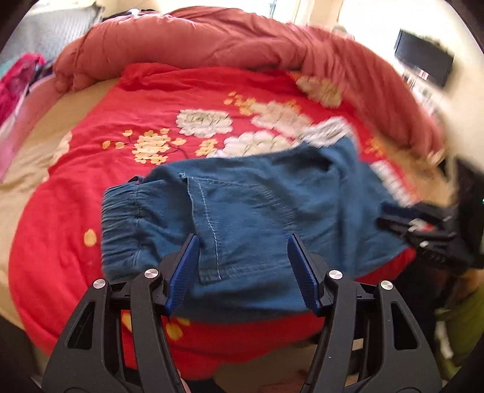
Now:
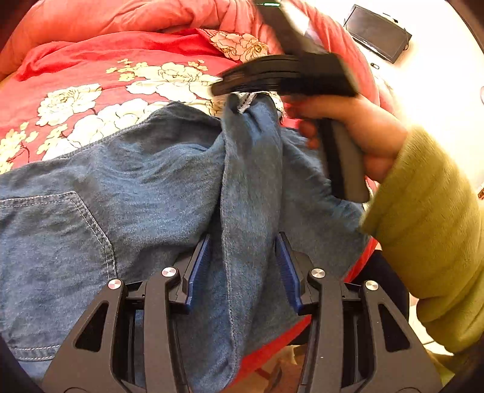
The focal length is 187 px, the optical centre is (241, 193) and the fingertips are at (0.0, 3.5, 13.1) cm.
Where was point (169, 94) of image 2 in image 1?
[283, 130]
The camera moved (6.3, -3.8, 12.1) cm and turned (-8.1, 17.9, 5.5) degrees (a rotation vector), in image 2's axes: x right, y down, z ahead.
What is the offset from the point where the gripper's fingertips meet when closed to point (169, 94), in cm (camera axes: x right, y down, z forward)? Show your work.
In image 1: (283, 130)
Lens distortion: too large to triangulate
Estimated depth ≈ 22.7 cm
Right of the camera ≈ -10.4 cm
Down from the camera ≈ -14.2 cm
Offset = (right, down, depth) − fingertips = (-10.4, -14.2, 22.7) − (0.0, 3.5, 13.1) = (-10.4, -17.7, 9.6) cm
Between the fingers? no
